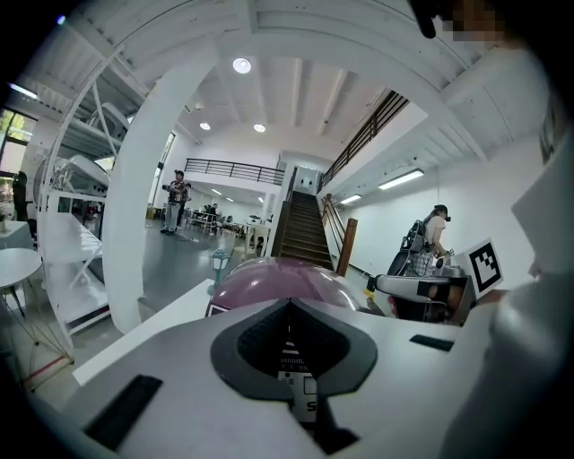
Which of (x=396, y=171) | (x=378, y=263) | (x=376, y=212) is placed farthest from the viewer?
(x=376, y=212)

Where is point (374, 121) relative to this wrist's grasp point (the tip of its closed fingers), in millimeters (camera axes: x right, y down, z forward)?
(1933, -2492, 2089)

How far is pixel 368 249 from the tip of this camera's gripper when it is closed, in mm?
4409

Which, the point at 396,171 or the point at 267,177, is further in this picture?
the point at 267,177

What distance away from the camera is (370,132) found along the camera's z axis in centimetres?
236.3

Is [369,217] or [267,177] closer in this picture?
[369,217]

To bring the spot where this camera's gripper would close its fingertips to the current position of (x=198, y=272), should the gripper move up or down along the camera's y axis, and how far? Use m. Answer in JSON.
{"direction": "down", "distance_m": 0.557}

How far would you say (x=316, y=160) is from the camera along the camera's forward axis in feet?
21.763

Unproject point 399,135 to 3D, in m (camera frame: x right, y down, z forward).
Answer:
(1.621, -1.377, 1.369)

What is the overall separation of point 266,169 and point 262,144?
1486 mm

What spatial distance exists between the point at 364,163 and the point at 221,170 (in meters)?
6.541

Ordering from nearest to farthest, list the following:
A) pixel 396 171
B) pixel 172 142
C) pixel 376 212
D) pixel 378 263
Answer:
pixel 396 171 < pixel 378 263 < pixel 376 212 < pixel 172 142

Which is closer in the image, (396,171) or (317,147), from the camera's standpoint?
(396,171)

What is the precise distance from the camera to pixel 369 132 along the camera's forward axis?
240.7cm

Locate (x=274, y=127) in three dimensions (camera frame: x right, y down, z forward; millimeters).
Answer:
(-636, -5564, 6224)

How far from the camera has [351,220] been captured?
257.1 cm

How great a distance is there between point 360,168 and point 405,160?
36.78 inches

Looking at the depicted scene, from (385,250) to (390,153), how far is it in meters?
2.305

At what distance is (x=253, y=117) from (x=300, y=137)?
2.676 meters

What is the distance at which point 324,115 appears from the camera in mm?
5015

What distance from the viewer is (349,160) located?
349.9 cm

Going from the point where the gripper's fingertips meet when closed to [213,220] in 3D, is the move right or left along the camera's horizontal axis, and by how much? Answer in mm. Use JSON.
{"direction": "left", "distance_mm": 2841}

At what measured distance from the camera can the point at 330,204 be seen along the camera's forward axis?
4233 mm

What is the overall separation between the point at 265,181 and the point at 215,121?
4261 mm

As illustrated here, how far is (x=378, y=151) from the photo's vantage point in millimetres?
1889

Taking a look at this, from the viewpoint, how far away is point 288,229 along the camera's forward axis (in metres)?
3.704

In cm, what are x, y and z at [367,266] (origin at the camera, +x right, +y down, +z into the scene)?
(236.3, 104.5, 357.9)
